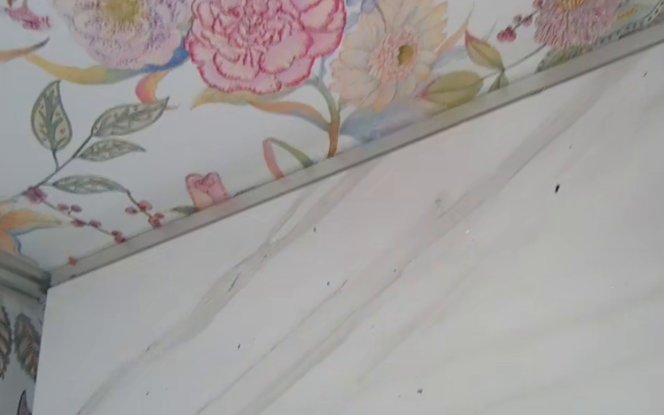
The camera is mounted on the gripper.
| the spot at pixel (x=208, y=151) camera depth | 620 mm. |
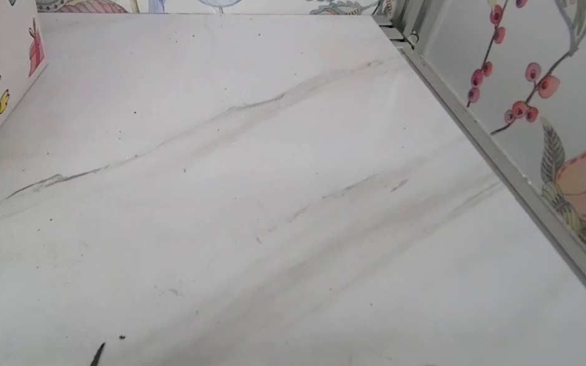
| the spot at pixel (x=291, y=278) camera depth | 222 mm. |
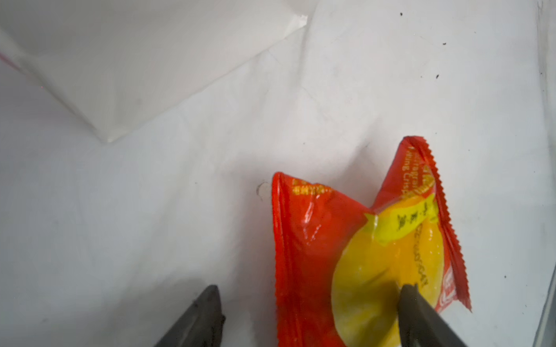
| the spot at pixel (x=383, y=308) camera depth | 94 mm. |
